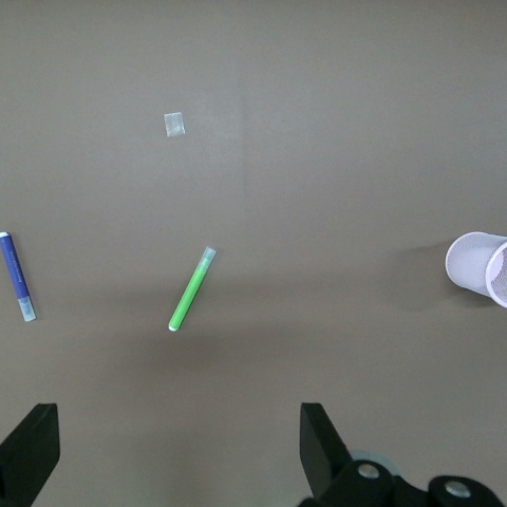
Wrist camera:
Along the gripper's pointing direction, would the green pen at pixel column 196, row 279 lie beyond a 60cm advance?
No
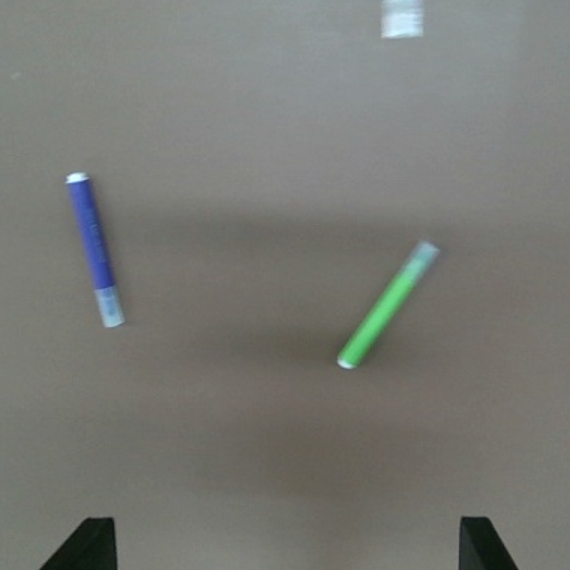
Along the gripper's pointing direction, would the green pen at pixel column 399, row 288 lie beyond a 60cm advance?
No
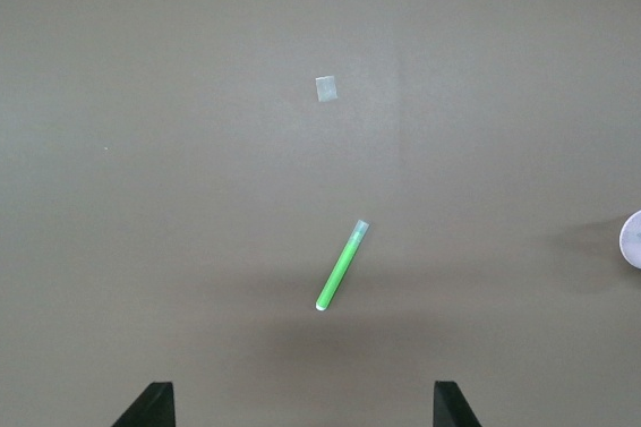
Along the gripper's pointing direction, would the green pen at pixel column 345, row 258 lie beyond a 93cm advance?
No
